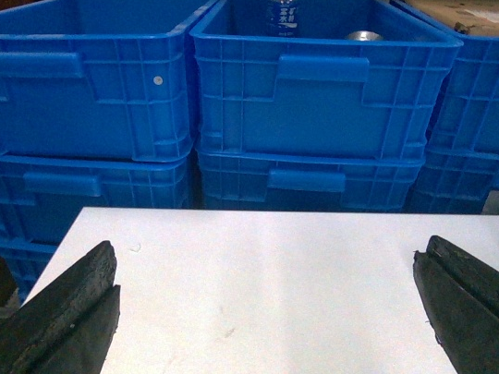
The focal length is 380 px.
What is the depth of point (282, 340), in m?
0.331
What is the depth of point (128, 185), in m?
0.493
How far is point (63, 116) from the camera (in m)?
0.458
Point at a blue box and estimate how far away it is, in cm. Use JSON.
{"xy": [317, 94], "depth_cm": 45.7}
